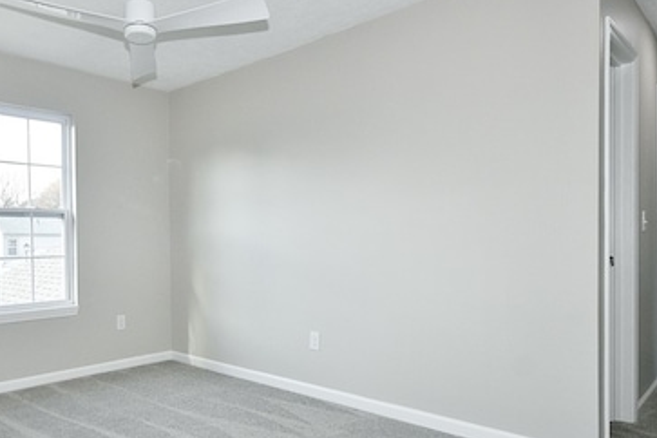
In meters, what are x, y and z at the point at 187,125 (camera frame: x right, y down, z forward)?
(-1.26, -0.83, 4.85)

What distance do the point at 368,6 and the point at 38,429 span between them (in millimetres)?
3157

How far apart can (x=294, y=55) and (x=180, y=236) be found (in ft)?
6.21

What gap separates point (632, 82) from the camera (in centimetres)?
370

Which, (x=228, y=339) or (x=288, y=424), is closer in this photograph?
(x=288, y=424)

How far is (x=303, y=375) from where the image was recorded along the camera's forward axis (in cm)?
397

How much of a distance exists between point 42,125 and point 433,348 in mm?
3266

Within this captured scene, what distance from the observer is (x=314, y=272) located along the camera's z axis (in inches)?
155

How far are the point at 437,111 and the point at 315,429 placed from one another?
1.96m

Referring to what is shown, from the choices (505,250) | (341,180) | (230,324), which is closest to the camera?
(505,250)

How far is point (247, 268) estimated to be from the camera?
437 centimetres

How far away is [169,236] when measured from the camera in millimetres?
4966

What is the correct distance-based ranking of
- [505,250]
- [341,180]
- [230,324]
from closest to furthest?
[505,250]
[341,180]
[230,324]

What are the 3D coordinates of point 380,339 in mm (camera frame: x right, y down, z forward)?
(311, 757, 3562)

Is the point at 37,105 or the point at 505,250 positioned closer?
the point at 505,250

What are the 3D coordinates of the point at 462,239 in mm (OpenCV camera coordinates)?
(720, 121, 3260)

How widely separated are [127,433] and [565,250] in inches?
98.7

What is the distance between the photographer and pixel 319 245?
3.90 metres

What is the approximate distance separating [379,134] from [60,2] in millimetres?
2031

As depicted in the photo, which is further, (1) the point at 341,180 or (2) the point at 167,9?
(1) the point at 341,180

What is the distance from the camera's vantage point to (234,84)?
4.49 m

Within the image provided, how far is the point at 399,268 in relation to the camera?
3497 mm

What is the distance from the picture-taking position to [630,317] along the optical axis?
362 centimetres
